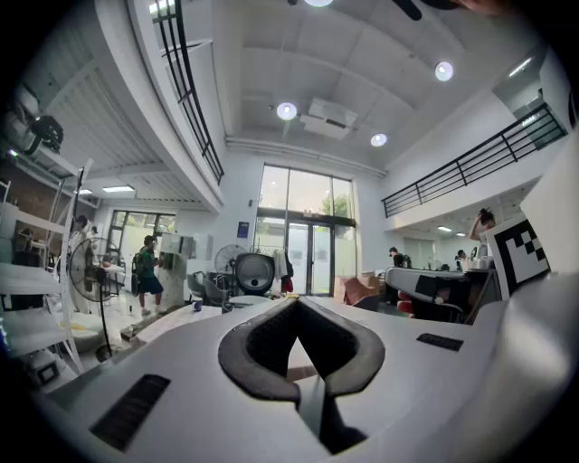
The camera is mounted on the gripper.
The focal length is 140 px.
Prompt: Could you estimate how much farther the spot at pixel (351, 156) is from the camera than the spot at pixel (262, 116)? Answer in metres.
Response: 1.2 meters

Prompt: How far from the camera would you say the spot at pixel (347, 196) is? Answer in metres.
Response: 5.1 meters

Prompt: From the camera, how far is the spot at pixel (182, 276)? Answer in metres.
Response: 2.7 meters

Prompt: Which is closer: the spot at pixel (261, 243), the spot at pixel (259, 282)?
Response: The spot at pixel (259, 282)

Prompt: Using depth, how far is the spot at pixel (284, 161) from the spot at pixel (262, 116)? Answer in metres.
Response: 1.8 meters

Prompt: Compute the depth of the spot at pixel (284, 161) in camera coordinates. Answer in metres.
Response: 4.5 meters

